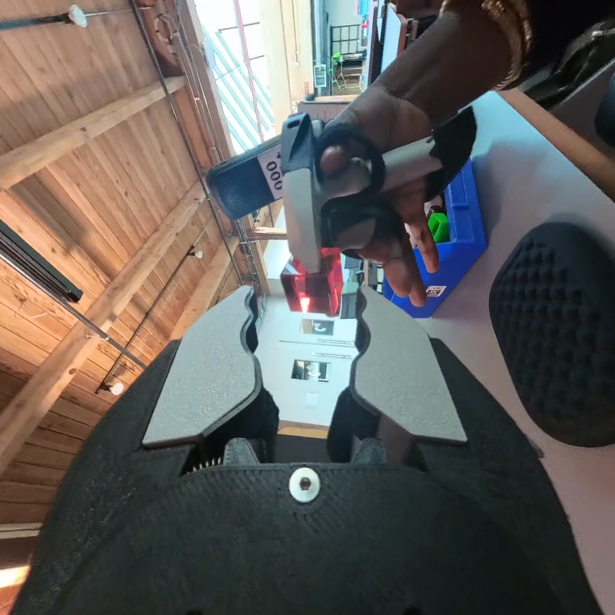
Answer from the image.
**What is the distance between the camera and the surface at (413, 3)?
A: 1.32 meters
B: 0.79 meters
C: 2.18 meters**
A: 1.32 meters

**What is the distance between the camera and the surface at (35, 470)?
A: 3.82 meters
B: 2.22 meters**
B: 2.22 meters

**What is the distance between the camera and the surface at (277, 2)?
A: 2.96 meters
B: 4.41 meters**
B: 4.41 meters

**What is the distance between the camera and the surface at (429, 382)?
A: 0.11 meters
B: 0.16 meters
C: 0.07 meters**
C: 0.07 meters

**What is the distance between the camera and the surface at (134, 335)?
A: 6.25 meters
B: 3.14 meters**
B: 3.14 meters

